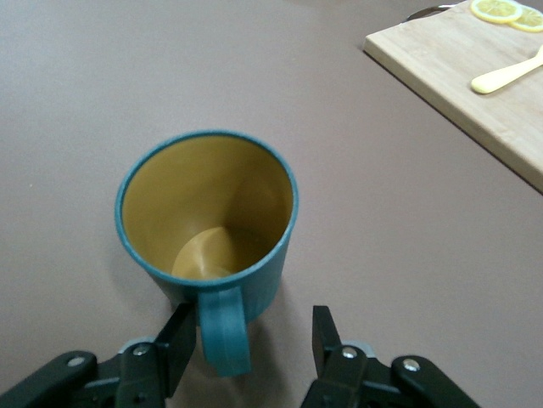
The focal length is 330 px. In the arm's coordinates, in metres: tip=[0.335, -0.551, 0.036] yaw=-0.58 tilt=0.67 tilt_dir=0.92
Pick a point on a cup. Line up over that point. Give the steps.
Cup: pixel (206, 206)
Going straight down, the gripper lands at: (253, 350)
Error right in the image ≈ -0.030 m
Error up in the image ≈ 0.076 m
Image right, in the arm's axes = (cos(yaw), sin(yaw)) = (cos(-0.58), sin(-0.58)) = (0.836, -0.548)
Image up, in the arm's axes = (-sin(yaw), cos(yaw)) = (0.548, 0.836)
Move = error right · image right + error up · image up = -0.030 · (0.836, -0.548) + 0.076 · (0.548, 0.836) = (0.017, 0.080) m
Goal = tip + move = (0.335, -0.551) + (0.017, 0.080) = (0.352, -0.471) m
Distance to move = √(0.017² + 0.080²) = 0.082 m
Already lined up (within 0.02 m)? 0.082 ≥ 0.02, so no
